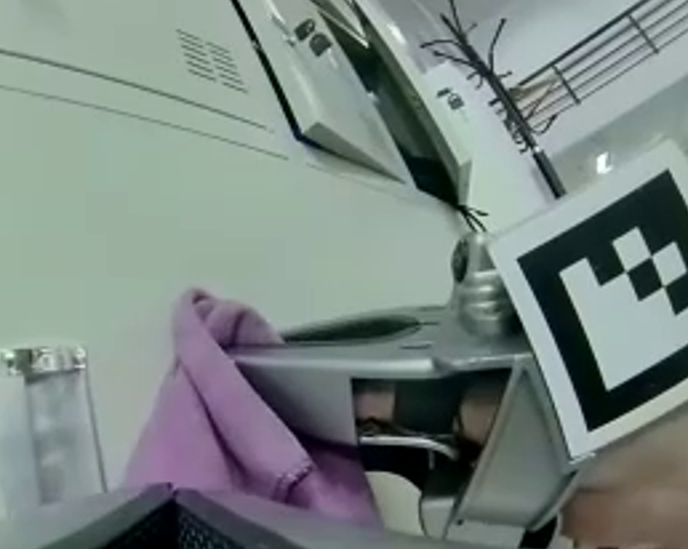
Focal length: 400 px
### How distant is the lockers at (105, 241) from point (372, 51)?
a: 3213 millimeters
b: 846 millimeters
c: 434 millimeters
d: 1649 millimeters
b

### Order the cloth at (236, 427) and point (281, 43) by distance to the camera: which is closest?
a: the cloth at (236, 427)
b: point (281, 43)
a

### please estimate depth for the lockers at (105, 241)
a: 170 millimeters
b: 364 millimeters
a

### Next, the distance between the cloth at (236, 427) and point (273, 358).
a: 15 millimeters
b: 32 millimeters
b

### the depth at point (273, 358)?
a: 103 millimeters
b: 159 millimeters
b

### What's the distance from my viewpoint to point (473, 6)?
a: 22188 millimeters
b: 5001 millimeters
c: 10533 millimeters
b

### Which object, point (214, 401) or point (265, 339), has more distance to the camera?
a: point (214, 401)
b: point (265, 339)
b

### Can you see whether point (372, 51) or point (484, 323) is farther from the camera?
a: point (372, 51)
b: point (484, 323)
a

